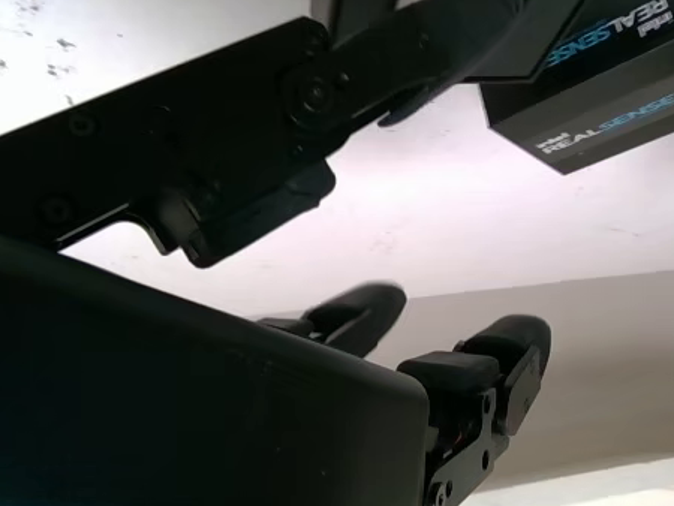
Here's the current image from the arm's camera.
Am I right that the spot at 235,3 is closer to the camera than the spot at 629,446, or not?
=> Yes
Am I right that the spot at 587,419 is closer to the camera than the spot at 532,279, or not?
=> No
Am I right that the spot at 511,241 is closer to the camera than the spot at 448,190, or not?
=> No
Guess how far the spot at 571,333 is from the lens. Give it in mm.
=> 1100 mm
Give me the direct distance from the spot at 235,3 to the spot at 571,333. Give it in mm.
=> 1031 mm
